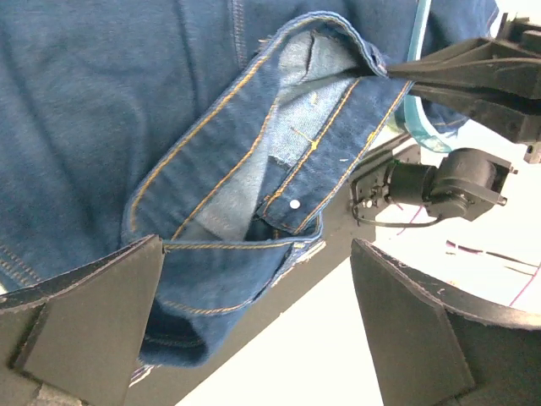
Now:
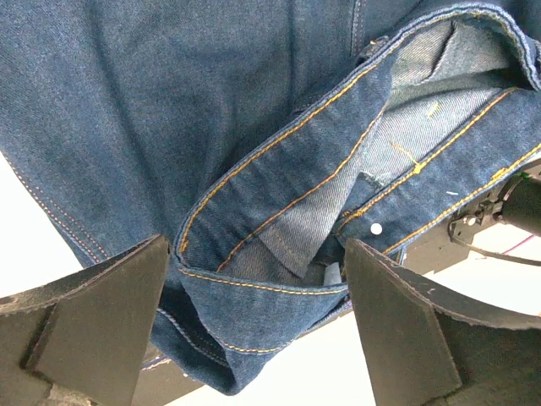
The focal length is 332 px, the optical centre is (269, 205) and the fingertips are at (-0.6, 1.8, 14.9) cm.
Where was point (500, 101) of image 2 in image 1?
[356, 86]
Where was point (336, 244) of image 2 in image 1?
[265, 226]
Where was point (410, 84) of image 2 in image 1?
[293, 83]
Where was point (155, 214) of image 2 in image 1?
[86, 223]
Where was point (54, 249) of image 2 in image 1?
out of view
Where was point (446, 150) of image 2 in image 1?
[330, 128]
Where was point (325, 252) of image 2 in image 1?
[255, 233]
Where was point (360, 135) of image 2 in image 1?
[265, 117]
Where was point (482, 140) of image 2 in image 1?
[352, 115]
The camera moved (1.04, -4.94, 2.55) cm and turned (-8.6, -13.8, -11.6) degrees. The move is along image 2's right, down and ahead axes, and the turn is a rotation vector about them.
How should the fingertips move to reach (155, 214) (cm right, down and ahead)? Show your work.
Match in image 1: (86, 223)
Lens distortion: small
Corrected for the turn = (86, 223) rotated by (8.6, 13.8, 11.6) degrees = (183, 147)
Parallax in y = 147 - 214 = -67 px
Pixels from centre = 147 - 205 = -58 px
Depth = (focal length * move down - pixels from centre * move ahead) / parallax = (332 * (-4.94) - (-58) * 2.55) / (-67) = (-1640.08 - (-147.9)) / (-67) = -1492.18 / (-67) = 22.3 cm
Right of the camera = (x - centre x) * depth / focal length = (155 - 269) * 22.3 / 332 = -7.7 cm
Down from the camera = (y - centre y) * depth / focal length = (214 - 205) * 22.3 / 332 = 0.6 cm
Offset = (right, down, depth) - fingertips = (-7.7, 0.6, 22.3) - (-0.6, 1.8, 14.9) = (-7.1, -1.2, 7.4) cm
Between the fingers? no
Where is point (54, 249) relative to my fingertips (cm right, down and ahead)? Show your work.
Match in image 1: out of view, so can't triangulate
Estimated depth ≈ 21.1 cm
Right of the camera = (x - centre x) * depth / focal length = (54 - 269) * 21.1 / 332 = -13.7 cm
Down from the camera = (y - centre y) * depth / focal length = (249 - 205) * 21.1 / 332 = 2.8 cm
Offset = (right, down, depth) - fingertips = (-13.7, 2.8, 21.1) - (-0.6, 1.8, 14.9) = (-13.1, 1.0, 6.2) cm
Between the fingers? no
